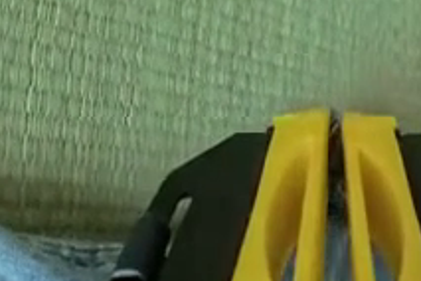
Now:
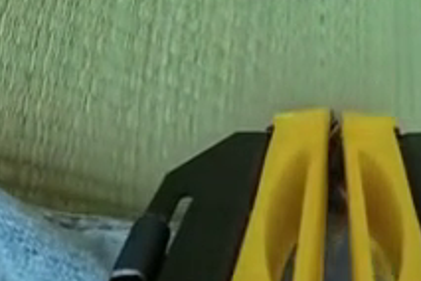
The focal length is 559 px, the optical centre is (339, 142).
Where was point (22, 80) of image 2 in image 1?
[59, 104]
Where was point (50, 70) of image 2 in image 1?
[87, 90]
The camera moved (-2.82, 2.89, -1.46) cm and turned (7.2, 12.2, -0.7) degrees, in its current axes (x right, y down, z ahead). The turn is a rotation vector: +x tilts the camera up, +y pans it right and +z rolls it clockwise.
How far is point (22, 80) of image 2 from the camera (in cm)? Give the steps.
Match in image 1: (59, 104)
Lens distortion: too large to triangulate
Depth ≈ 17.9 cm
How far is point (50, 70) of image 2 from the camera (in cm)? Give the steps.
Match in image 1: (87, 90)
Lens distortion: too large to triangulate
Depth ≈ 19.1 cm
